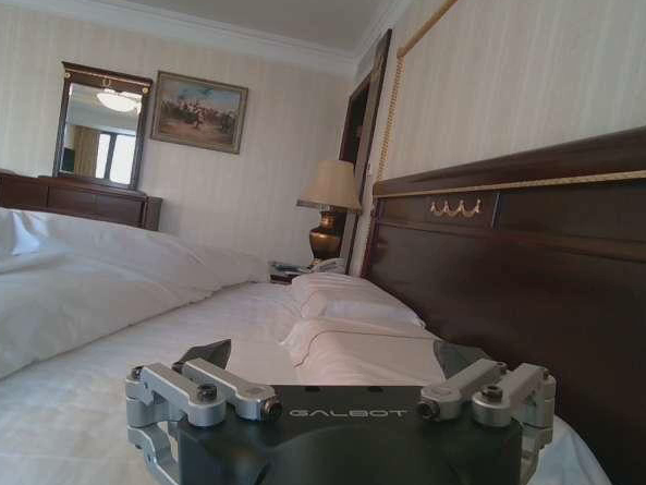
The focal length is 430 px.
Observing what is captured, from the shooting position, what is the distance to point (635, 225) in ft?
2.40

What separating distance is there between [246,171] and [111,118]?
1.26m

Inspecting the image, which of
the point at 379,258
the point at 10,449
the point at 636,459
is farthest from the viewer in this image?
the point at 379,258

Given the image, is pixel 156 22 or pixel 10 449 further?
pixel 156 22

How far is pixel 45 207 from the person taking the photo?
10.775ft

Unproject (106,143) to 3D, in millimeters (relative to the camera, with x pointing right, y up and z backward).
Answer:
(-1916, 877, -3725)

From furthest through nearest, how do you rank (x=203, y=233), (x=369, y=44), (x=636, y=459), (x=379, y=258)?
(x=203, y=233)
(x=369, y=44)
(x=379, y=258)
(x=636, y=459)

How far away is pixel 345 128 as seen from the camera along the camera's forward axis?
3973mm

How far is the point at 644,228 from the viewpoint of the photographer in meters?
0.72

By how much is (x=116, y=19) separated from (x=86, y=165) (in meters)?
1.30

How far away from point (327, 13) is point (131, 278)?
9.550 feet

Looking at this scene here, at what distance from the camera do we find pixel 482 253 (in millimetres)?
1208

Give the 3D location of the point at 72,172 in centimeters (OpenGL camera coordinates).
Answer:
(-220.7, 61.5, -369.7)

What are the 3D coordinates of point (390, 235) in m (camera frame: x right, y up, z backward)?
(0.319, 0.030, -2.037)

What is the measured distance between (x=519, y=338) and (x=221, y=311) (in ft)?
3.06

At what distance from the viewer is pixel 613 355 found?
0.74 meters

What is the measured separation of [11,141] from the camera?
363.3 centimetres

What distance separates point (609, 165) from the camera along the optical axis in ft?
2.54

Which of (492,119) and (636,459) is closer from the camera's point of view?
(636,459)

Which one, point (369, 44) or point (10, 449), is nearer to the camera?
point (10, 449)

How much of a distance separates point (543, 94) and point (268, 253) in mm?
3166

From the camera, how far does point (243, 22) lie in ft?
12.07

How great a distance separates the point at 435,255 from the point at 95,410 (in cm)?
115.2
